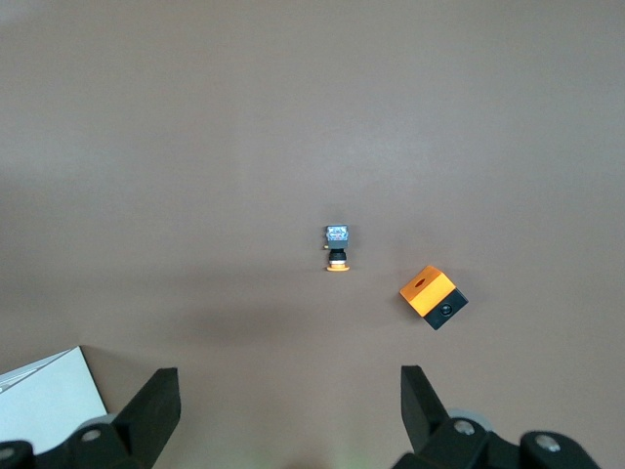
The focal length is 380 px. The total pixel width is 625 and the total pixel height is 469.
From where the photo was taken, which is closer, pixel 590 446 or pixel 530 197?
pixel 530 197

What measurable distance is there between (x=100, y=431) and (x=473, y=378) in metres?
0.701

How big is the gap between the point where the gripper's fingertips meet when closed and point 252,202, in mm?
511

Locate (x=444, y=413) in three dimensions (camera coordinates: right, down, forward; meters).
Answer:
(0.040, 0.054, 0.115)

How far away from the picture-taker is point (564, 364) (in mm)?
679

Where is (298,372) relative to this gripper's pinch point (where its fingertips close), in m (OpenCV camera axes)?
(-0.019, 0.188, 0.520)

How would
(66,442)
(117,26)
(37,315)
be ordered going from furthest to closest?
(37,315) → (117,26) → (66,442)

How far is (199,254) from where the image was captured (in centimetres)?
66.1

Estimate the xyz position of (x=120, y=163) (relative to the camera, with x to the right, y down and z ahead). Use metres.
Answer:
(-0.334, -0.124, 0.645)

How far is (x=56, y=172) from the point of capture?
2.121 ft

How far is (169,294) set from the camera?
668mm

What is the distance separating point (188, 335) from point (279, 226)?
0.842ft

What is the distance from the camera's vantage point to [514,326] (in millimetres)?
673

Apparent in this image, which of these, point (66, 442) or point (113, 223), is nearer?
point (66, 442)

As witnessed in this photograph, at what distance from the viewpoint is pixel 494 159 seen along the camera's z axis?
0.642 metres

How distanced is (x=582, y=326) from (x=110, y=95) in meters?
0.918

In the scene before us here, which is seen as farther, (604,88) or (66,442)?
(604,88)

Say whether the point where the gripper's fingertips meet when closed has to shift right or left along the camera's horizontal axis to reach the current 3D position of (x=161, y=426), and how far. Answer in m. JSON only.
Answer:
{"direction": "left", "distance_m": 0.044}

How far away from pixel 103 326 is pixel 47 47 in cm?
48.5

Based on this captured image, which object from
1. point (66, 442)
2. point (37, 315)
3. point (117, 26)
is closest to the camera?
point (66, 442)

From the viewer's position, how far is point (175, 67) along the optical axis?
2.060ft

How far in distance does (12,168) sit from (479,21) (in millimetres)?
829

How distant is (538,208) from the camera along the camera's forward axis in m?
0.650

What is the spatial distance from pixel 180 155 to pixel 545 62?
0.633 metres

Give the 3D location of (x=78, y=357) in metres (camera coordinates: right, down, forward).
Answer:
(-0.419, 0.215, 0.664)

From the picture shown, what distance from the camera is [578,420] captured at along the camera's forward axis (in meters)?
0.690

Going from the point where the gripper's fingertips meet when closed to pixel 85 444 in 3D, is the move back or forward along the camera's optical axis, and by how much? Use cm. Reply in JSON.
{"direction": "back", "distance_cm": 5.9}
